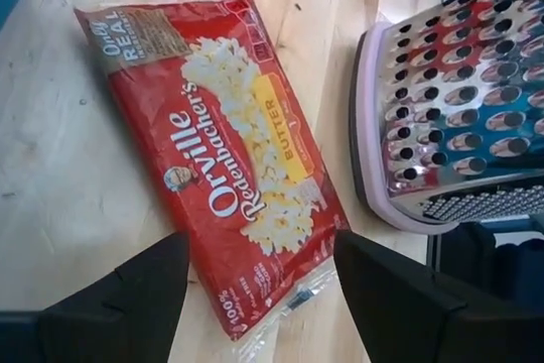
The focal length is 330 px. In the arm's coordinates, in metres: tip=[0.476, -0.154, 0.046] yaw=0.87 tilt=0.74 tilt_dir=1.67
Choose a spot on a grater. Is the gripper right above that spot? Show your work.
Grater: at (473, 101)
Spot straight below the gripper: (206, 240)
Error right in the image ≈ 0.125 m
Error up in the image ≈ 0.071 m
Image right, in the arm's axes = (cos(yaw), sin(yaw)) = (cos(0.87), sin(0.87)) = (0.645, 0.764)
Image up, in the arm's axes = (-sin(yaw), cos(yaw)) = (-0.764, 0.645)
Move = error right × image right + error up × image up = 0.125 × (0.645, 0.764) + 0.071 × (-0.764, 0.645) = (0.026, 0.141) m
Goal = tip + move = (0.476, -0.154) + (0.026, 0.141) = (0.502, -0.013) m
Distance to move = √(0.026² + 0.141²) = 0.143 m
Lined up (within 0.02 m)? 0.143 ≥ 0.02, so no
